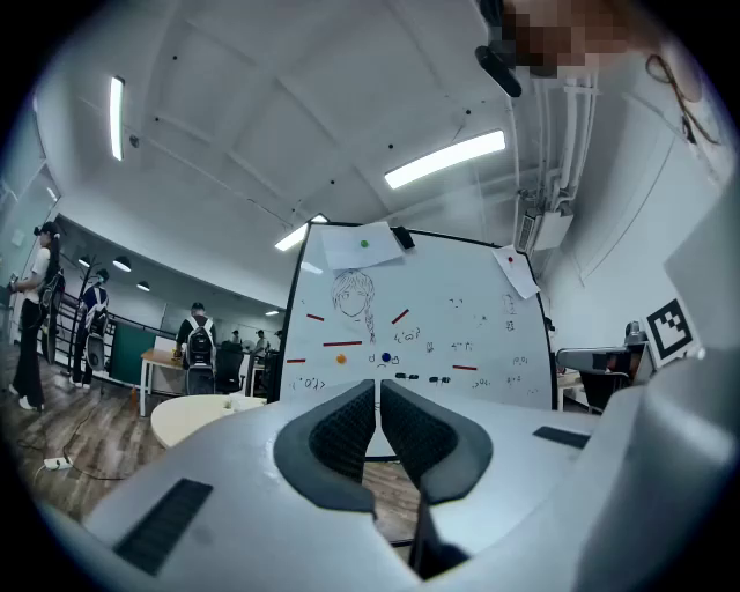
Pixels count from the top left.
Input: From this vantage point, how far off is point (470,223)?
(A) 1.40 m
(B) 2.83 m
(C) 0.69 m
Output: B
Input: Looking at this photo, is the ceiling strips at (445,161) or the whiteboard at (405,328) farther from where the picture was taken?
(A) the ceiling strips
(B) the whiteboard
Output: A
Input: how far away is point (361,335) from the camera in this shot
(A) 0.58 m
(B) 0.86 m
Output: A
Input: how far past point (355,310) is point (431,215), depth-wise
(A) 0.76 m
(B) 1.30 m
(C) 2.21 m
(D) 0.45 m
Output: C
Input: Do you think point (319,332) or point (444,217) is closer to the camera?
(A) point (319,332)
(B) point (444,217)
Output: A
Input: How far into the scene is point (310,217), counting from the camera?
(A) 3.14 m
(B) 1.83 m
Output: A
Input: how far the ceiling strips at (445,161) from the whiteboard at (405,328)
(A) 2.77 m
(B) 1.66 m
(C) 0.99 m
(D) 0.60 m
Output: B
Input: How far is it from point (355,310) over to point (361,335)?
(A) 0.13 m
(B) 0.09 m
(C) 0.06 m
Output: B
